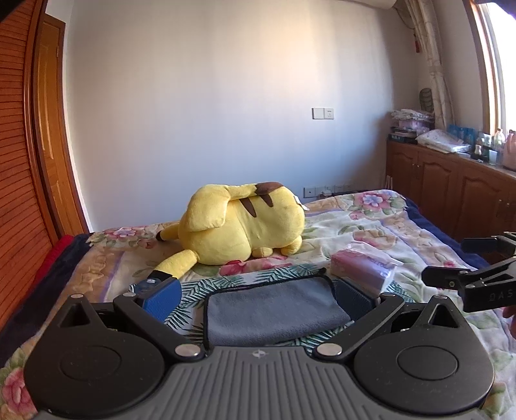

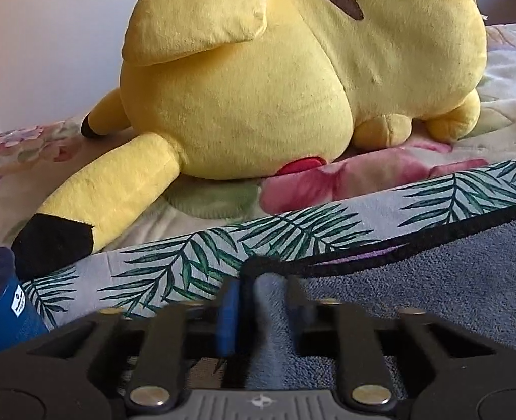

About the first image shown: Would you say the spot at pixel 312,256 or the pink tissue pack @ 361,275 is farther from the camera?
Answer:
spot at pixel 312,256
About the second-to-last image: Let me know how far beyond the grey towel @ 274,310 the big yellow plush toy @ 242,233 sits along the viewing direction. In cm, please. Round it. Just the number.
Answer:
21
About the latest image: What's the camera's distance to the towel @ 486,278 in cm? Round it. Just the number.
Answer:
17
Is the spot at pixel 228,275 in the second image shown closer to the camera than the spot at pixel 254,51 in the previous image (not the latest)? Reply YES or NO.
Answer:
YES
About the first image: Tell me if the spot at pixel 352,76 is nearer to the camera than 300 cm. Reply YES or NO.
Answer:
YES
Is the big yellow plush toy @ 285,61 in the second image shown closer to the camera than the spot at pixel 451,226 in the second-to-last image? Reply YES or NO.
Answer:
YES
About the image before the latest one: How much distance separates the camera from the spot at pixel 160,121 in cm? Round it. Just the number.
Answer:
143
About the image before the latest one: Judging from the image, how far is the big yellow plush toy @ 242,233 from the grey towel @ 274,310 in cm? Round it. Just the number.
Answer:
27
